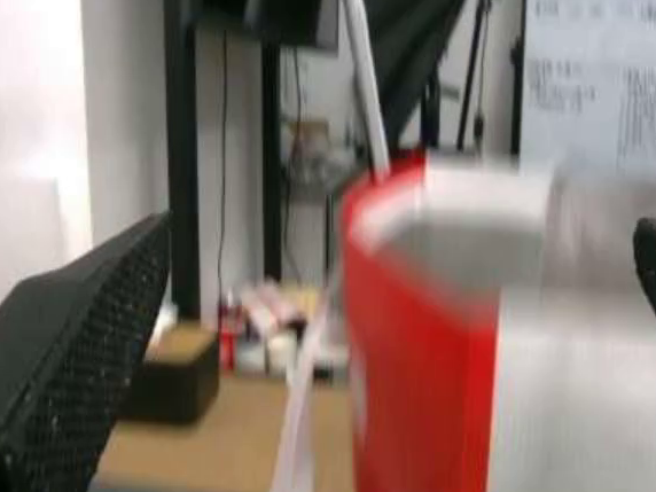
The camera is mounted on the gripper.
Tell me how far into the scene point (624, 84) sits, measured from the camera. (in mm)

The estimated depth of point (624, 84) from the camera is 2261 mm.

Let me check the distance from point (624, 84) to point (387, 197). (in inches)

From point (624, 84) to point (387, 197) it is 91.4 in.

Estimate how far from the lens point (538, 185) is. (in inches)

In this image, the depth of point (538, 185) is roughly 15.0 in.

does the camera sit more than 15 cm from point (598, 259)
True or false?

True.

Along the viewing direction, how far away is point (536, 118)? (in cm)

The camera is separated from point (536, 118) by 237.4 cm.

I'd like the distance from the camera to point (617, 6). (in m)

The range from the camera to point (617, 6) is 2.202 m.

